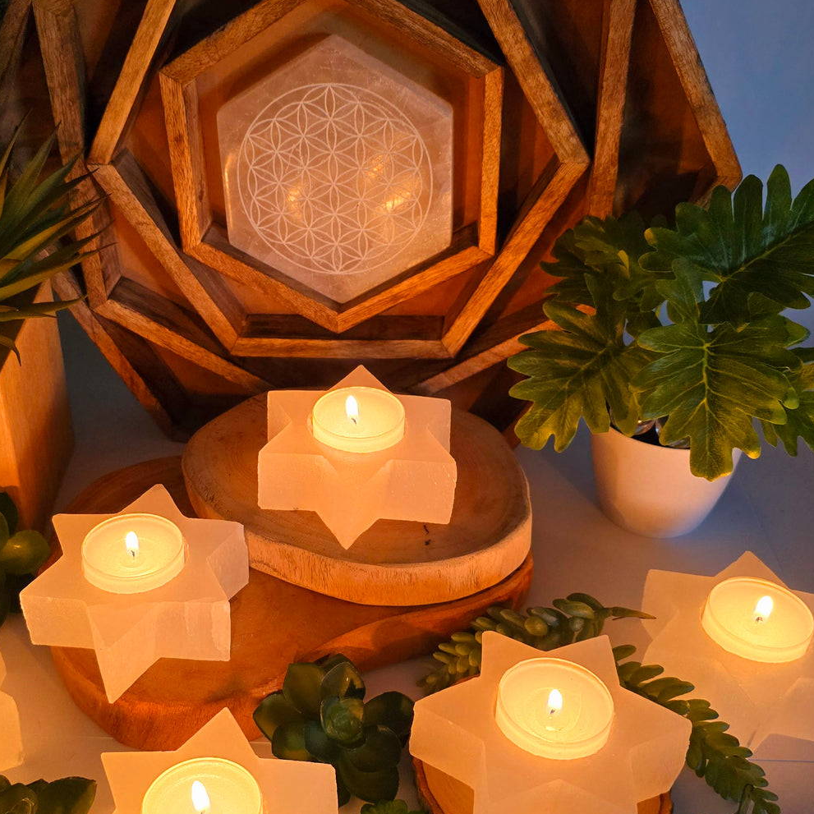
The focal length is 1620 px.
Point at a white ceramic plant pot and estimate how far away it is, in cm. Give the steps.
Pixel: (651, 485)
Edge pixels: (592, 461), (711, 509)
Apparent size = √((711 − 592)² + (509 − 461)²) = 128 px
True size ≈ 5.3 cm
Depth = focal length × true size ÷ apparent size = 1620 × 5.3 ÷ 128 = 67.1 cm
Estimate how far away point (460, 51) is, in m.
0.611
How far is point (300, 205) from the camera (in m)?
0.667
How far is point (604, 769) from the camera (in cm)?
51.5
